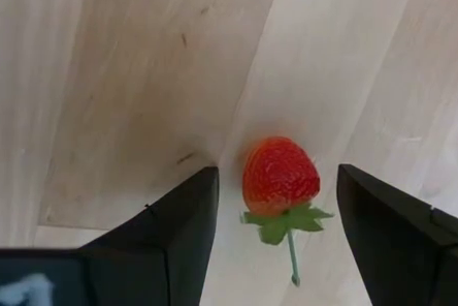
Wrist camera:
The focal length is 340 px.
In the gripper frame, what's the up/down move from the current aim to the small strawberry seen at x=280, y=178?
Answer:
up by 0.8 centimeters
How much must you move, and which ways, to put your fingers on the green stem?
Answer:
right by 0.6 centimeters, down by 2.5 centimeters, back by 0.1 centimeters
